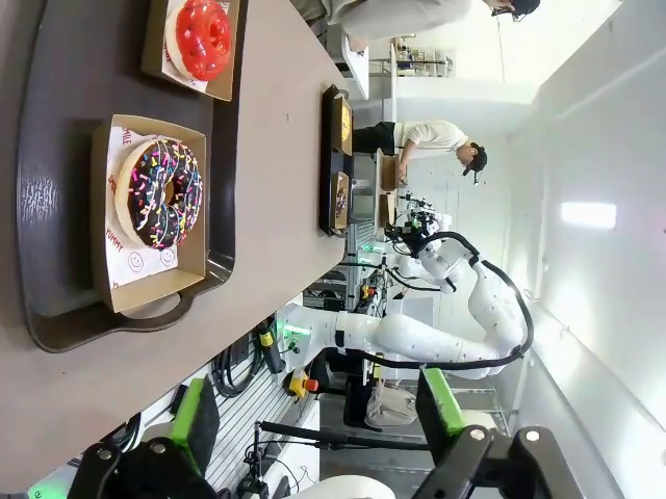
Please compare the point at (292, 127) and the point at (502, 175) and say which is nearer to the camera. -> Of the point at (502, 175) and the point at (292, 127), the one nearer the lens is the point at (292, 127).
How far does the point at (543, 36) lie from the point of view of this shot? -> In this image, the depth of the point at (543, 36) is roughly 125.2 inches.
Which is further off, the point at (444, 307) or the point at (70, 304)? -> When the point at (444, 307) and the point at (70, 304) are compared by camera distance, the farther is the point at (444, 307).
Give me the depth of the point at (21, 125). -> The distance between the lens and the point at (21, 125) is 6.9 inches.
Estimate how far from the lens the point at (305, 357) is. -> As far as I can tell, the point at (305, 357) is 44.6 inches from the camera.
